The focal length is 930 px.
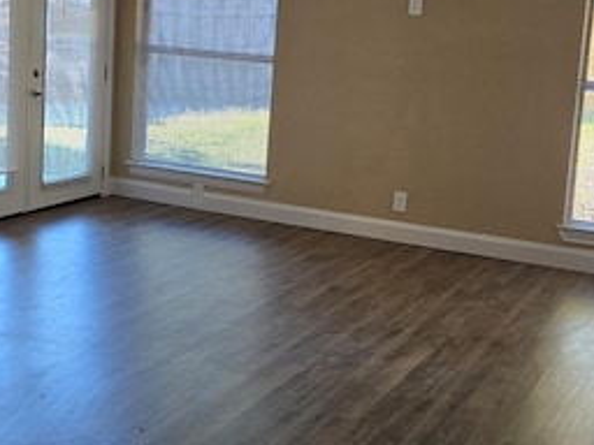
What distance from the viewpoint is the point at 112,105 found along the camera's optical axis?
23.7ft

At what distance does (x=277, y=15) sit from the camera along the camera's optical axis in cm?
654

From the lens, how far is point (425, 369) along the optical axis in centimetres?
430

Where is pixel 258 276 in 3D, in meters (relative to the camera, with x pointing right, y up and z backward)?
(-0.23, -0.31, -5.48)

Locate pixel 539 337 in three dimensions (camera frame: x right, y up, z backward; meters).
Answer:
(1.21, -0.56, -4.80)

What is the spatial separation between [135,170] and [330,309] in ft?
9.28

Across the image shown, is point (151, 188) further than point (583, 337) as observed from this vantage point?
Yes

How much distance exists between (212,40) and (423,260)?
2.26 metres

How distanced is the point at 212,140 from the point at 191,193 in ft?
1.44

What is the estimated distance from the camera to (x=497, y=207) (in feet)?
20.2

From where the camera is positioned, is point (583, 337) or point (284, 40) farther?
point (284, 40)

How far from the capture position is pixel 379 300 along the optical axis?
5239 mm

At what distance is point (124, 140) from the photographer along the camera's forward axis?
729 centimetres

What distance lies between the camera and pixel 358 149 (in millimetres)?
6484

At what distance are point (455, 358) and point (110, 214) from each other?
3178 millimetres

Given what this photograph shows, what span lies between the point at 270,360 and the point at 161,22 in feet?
11.7

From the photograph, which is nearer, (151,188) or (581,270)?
(581,270)

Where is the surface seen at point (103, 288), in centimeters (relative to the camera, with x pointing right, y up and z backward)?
(-105, -35, -507)

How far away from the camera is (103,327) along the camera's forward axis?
4.48 m

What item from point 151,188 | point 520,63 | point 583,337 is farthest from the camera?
point 151,188

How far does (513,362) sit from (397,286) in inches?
46.3

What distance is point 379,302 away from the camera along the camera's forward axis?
520 centimetres

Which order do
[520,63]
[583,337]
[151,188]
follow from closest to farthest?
1. [583,337]
2. [520,63]
3. [151,188]
